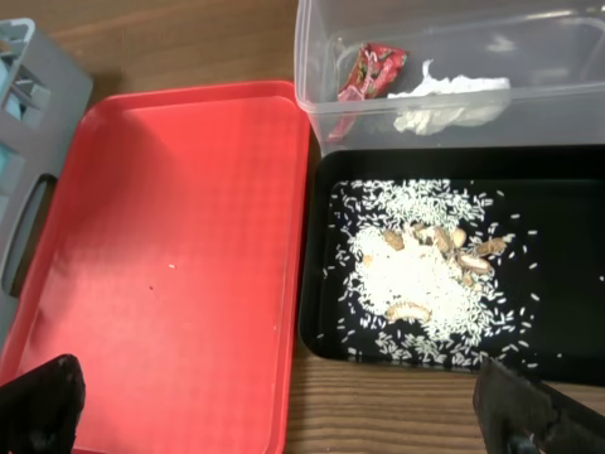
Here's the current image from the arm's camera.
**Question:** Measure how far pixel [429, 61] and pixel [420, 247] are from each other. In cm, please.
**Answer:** 22

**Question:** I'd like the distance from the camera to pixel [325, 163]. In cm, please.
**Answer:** 38

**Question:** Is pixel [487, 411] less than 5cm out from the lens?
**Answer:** No

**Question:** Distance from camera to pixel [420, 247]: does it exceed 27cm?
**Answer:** Yes

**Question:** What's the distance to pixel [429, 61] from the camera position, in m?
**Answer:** 0.44

